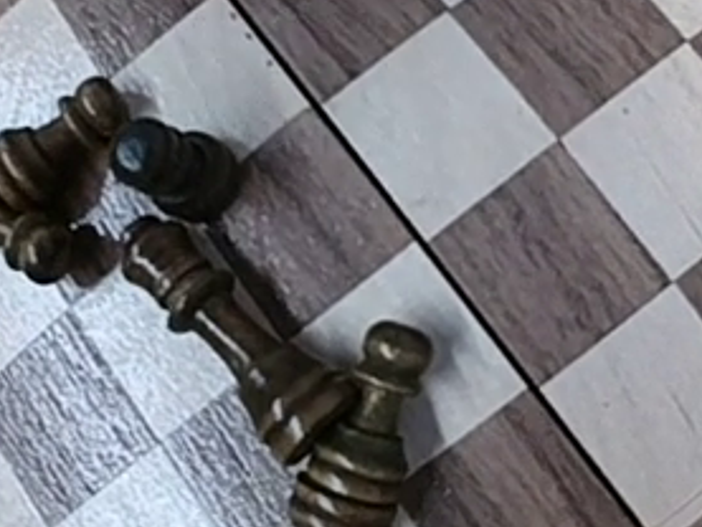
In this picture, how far from the camera is the surface at column 553, row 120 (inches)? Answer: 5.6 inches or so.
How far does the surface at column 214, row 520 lie from the point of view of this shot (inches)? Answer: Approximately 5.7 inches.
From the camera's point of view, is the surface at column 19, row 386 or the surface at column 650, row 480 farther away? Answer: The more distant is the surface at column 19, row 386.
camera to the surface at column 457, row 447 distance pls
In inches, please. Answer: About 5.4 inches.
Could you estimate how far the surface at column 467, row 82 is from the camera (inches)? Answer: I'd say 5.7 inches.
From the surface at column 214, row 520, how far is the surface at column 553, row 120 (inches)? Answer: About 3.6 inches, straight-line.
Could you tell me how far apart the surface at column 467, row 82 and the surface at column 92, row 229 really are (inches)? Answer: About 2.9 inches apart.
Find the depth of the surface at column 92, row 229. In inches, please. Answer: I'd say 6.1 inches.
